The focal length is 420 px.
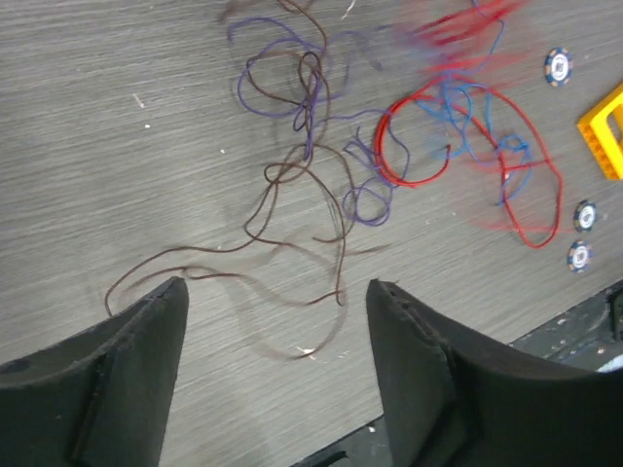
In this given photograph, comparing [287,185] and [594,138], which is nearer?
[287,185]

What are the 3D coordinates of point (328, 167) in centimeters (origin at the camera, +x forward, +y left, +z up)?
(35.7, -1.4, 5.5)

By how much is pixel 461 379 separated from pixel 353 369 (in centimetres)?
34.1

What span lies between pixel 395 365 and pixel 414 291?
31.5 centimetres

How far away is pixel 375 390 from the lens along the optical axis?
1.357 ft

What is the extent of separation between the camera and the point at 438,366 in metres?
0.08

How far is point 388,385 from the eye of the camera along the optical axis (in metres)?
0.12

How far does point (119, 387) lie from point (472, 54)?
43.1 centimetres

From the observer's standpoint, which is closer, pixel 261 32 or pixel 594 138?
pixel 261 32

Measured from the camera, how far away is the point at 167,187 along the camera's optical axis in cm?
30.0

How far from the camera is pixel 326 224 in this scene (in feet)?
1.19

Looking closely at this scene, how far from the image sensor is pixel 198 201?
12.27 inches

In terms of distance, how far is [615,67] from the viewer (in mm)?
509

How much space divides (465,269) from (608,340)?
11.44 inches

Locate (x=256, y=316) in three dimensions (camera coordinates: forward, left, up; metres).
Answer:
(0.346, 0.046, -0.069)

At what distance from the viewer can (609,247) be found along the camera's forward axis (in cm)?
55.5

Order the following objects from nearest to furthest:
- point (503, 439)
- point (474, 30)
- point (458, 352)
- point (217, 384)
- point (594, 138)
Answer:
point (503, 439) < point (458, 352) < point (217, 384) < point (474, 30) < point (594, 138)
